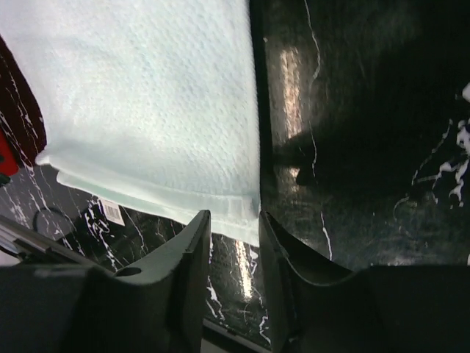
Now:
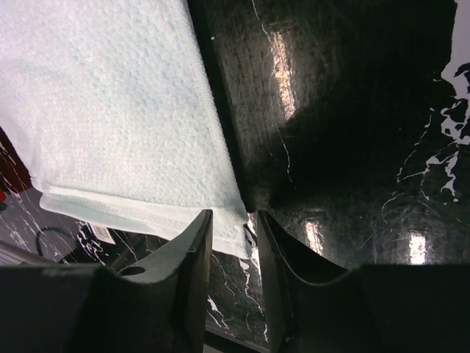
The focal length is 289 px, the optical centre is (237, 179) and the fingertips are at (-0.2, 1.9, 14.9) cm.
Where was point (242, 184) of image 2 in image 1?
[269, 173]
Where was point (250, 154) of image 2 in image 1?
[280, 147]
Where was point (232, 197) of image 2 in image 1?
[252, 187]
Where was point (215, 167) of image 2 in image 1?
[245, 156]
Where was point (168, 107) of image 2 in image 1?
[213, 95]
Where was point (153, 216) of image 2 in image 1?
[172, 199]
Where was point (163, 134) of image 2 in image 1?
[202, 120]
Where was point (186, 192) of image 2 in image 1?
[210, 177]
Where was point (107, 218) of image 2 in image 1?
[123, 197]
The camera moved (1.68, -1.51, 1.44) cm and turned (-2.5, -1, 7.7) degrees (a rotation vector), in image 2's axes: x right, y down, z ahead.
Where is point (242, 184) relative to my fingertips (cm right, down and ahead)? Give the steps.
Match in image 1: (269, 173)
Lens distortion: small
With the camera's turn undone = (269, 173) rotated by (2.5, 1, -7.7) degrees = (272, 156)
Shift in x = 272 − 242 = 30 px
Pixels from centre = 272 − 237 = 35 px
Depth = (focal length × move right − pixels from centre × move ahead) ÷ shift = (289 × 1.68 − 35 × 1.44) ÷ 30 = (485.52 − 50.4) ÷ 30 = 435.12 ÷ 30 = 14.5 cm
Right of the camera = (x − centre x) × depth ÷ focal length = (242 − 237) × 14.5 ÷ 289 = 0.3 cm
Down from the camera = (y − centre y) × depth ÷ focal length = (184 − 179) × 14.5 ÷ 289 = 0.3 cm
Offset = (right, down, depth) − fingertips = (0.3, 0.3, 14.5) − (-0.2, 1.9, 14.9) = (0.5, -1.6, -0.4) cm
If I closed now, would that point be between the fingertips? maybe
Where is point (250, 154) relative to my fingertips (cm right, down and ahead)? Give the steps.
Match in image 1: (280, 147)
Lens distortion: small
With the camera's turn undone = (280, 147) rotated by (2.5, 1, -7.7) degrees = (280, 128)
Shift in x = 280 − 250 = 30 px
Pixels from centre = 280 − 237 = 43 px
Depth = (focal length × move right − pixels from centre × move ahead) ÷ shift = (289 × 1.68 − 43 × 1.44) ÷ 30 = (485.52 − 61.92) ÷ 30 = 423.6 ÷ 30 = 14.1 cm
Right of the camera = (x − centre x) × depth ÷ focal length = (250 − 237) × 14.1 ÷ 289 = 0.6 cm
Down from the camera = (y − centre y) × depth ÷ focal length = (154 − 179) × 14.1 ÷ 289 = -1.2 cm
Offset = (right, down, depth) − fingertips = (0.6, -1.2, 14.1) − (-0.2, 1.9, 14.9) = (0.8, -3.1, -0.8) cm
If I closed now, would that point be between the fingertips? no
